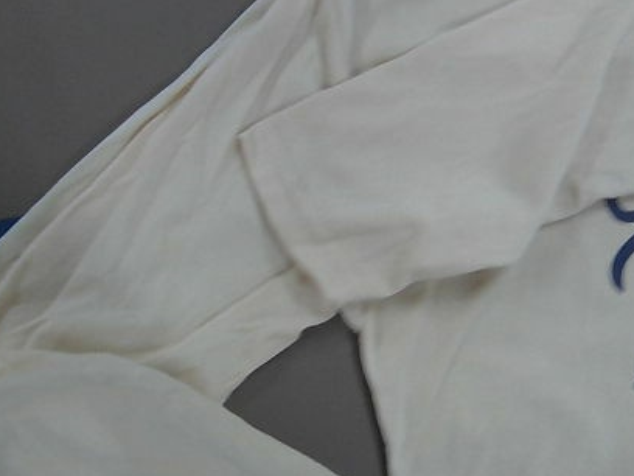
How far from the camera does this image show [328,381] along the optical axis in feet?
1.082

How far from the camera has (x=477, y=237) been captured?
1.100ft

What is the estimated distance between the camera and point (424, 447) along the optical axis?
326 millimetres

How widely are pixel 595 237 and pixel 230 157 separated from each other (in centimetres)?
17.5

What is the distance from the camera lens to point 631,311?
33.3 cm

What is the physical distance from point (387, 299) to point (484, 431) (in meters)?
0.075

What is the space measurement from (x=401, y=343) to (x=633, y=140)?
0.147 metres

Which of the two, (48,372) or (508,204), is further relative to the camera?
(508,204)

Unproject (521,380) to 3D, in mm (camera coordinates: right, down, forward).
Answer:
(94, 65, 329)

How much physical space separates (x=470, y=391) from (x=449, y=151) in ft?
0.363

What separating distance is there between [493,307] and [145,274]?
159 millimetres

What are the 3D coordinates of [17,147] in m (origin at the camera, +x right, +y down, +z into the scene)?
(-0.132, -0.040, 0.324)

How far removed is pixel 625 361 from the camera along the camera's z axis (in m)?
0.333

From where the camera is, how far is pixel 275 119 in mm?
331

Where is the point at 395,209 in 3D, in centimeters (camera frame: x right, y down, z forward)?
(3.6, -1.3, 33.4)

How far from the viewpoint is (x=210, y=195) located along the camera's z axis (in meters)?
0.326

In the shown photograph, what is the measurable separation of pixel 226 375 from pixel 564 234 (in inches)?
6.72

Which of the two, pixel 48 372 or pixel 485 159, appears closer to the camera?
pixel 48 372

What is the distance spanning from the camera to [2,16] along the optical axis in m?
0.325

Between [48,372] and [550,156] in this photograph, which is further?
[550,156]

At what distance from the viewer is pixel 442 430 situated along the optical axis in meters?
0.326
